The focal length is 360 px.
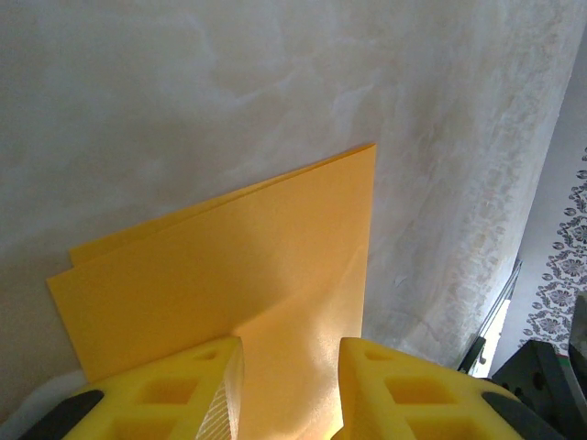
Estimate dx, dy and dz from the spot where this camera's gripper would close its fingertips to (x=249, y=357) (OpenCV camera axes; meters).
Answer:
(-0.011, 0.004, 0.008)

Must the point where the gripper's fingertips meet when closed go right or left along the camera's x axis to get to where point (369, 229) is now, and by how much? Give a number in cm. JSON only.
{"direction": "right", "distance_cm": 3.0}

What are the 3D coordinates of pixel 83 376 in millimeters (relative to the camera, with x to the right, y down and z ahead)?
(-37, 28, 65)

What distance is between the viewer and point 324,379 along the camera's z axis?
0.143m

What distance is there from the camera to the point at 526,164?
37.7cm

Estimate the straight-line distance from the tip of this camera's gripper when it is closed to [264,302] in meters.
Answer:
0.015

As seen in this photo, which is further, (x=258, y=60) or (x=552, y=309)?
(x=552, y=309)

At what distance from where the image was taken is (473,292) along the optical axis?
350 millimetres

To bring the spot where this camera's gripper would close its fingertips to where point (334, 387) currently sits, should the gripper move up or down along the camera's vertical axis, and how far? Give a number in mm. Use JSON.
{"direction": "down", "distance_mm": 35}

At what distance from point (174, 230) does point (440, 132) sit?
13.8 cm

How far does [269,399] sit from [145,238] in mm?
75

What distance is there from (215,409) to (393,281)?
124mm

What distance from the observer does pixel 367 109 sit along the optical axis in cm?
11.2

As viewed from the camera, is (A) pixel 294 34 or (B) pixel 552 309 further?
(B) pixel 552 309

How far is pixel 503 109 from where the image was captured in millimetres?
239

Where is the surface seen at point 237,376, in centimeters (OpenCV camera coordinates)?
(-1.2, 3.7, 8.6)

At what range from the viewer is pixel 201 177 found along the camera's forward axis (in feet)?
0.237

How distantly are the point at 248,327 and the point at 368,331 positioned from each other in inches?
3.41

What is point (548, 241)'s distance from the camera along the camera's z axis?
57.8 cm

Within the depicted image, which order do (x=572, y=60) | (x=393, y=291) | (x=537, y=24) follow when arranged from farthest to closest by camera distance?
(x=572, y=60) → (x=537, y=24) → (x=393, y=291)

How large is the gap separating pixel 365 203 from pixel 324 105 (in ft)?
0.145

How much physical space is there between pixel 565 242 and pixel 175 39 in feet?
2.241

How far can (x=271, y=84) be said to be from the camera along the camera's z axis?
3.12 inches

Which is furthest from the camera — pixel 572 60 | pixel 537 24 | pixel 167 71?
pixel 572 60

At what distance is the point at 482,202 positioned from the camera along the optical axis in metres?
0.271

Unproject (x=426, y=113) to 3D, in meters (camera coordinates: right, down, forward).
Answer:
(0.057, -0.045, 0.147)

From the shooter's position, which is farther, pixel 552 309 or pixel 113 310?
pixel 552 309
